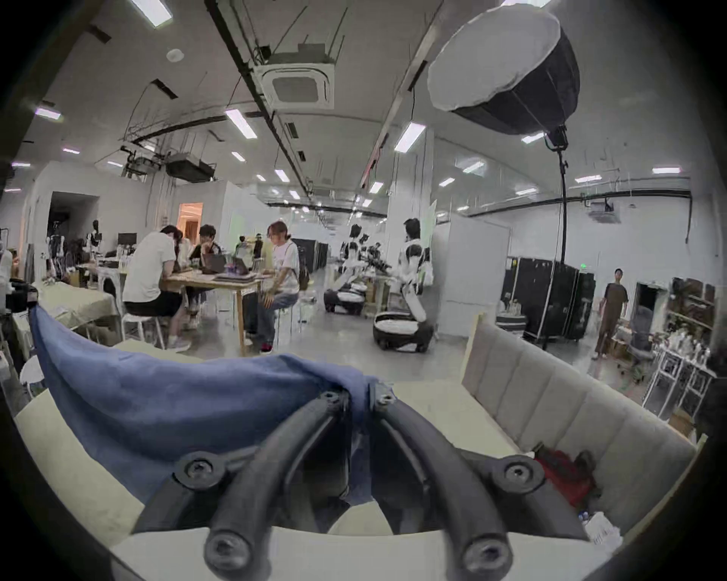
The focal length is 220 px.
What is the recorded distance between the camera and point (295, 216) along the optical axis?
7.715 metres

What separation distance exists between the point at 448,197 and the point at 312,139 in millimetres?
5121

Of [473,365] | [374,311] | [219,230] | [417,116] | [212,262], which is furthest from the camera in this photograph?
[219,230]

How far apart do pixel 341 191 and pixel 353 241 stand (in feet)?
18.335

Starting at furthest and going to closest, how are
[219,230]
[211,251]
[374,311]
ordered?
[219,230], [374,311], [211,251]

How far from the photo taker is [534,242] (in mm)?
5241

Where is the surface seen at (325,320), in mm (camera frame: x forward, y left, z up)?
(3298, 594, -459)

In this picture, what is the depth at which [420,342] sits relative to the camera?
93.89 inches

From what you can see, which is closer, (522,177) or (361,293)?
(361,293)

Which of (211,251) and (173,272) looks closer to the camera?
(173,272)

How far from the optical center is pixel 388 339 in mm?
2404

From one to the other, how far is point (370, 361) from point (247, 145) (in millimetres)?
7519

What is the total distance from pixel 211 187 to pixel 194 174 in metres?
0.762

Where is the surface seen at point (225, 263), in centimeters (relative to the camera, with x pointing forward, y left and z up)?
(180.2, 133.7, 26.8)

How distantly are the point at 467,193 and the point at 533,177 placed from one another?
2703 millimetres

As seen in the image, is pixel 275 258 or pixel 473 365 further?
pixel 275 258

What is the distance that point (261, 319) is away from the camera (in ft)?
6.362

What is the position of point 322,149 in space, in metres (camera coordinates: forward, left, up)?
(6.472, 1.469, 5.002)

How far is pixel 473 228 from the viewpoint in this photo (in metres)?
2.700

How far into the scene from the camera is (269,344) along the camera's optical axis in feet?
6.468

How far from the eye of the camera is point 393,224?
18.597 feet

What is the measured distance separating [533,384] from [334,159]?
843.6cm

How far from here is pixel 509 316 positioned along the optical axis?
305.8 cm
